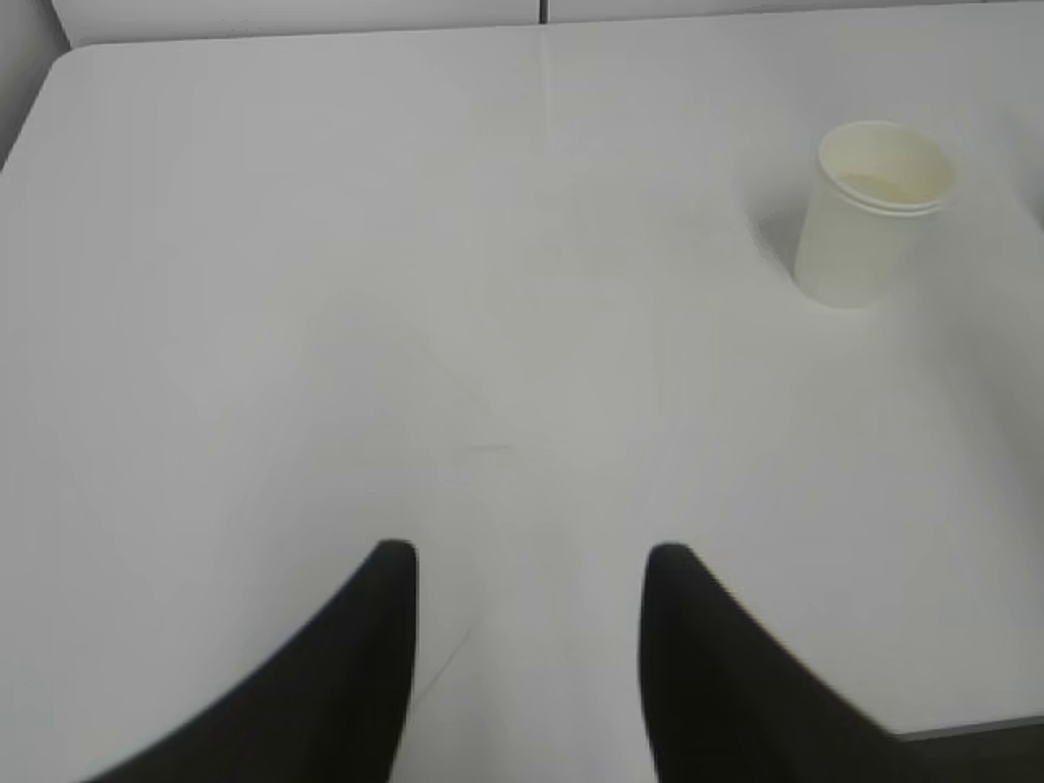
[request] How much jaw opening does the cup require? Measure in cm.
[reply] 6.2 centimetres
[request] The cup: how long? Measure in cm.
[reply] 10.4 centimetres
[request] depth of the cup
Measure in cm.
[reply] 46.5 centimetres
